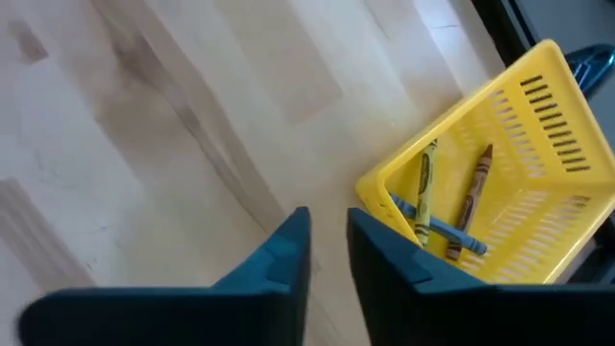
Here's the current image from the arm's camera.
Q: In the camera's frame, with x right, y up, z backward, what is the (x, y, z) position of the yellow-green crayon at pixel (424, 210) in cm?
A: (7.3, -2.4, -19.4)
